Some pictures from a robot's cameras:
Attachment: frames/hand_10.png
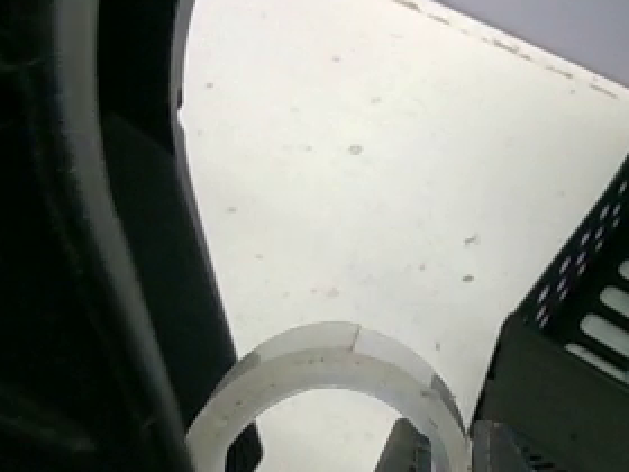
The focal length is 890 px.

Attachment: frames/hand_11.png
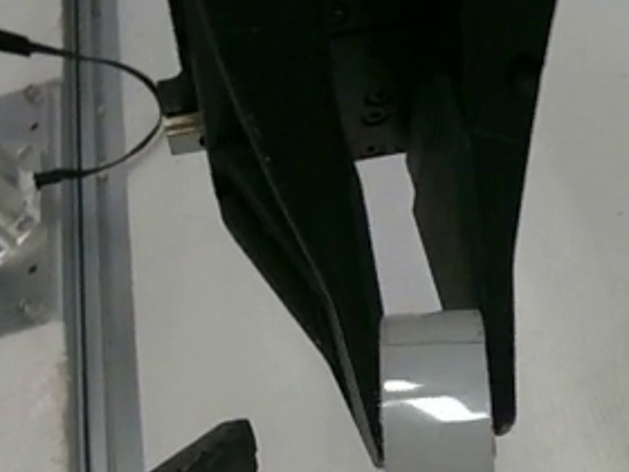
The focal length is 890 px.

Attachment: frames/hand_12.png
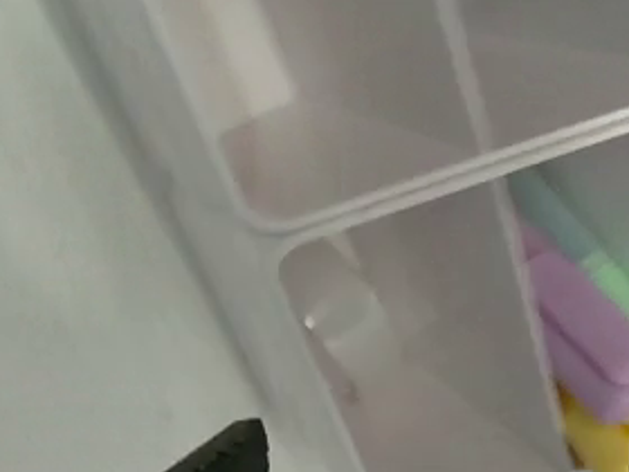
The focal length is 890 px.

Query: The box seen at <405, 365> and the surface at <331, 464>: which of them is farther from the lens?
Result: The box seen at <405, 365>.
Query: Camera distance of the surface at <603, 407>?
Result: 198 mm.
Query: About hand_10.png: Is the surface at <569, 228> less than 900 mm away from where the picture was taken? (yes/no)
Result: Yes.
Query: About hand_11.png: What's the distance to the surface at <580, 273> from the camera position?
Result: 461 mm.
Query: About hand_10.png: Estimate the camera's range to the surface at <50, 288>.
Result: 115 mm.
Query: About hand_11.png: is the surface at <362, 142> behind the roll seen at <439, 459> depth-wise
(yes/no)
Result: Yes.
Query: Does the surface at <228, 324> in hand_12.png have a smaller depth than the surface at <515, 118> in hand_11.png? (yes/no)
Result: No.
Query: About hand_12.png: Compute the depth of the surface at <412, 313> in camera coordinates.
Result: 267 mm.
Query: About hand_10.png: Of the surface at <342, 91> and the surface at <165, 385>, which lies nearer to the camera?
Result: The surface at <165, 385>.
